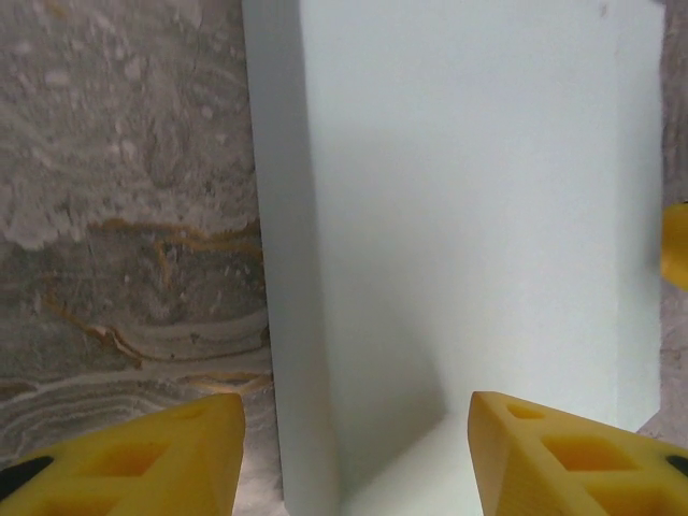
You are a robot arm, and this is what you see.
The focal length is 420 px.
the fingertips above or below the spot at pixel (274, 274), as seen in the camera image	Below
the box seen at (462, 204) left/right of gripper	Right
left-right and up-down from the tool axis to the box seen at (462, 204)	Right 2 cm / up 4 cm
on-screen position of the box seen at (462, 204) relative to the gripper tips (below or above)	Above
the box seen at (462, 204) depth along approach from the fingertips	2 cm
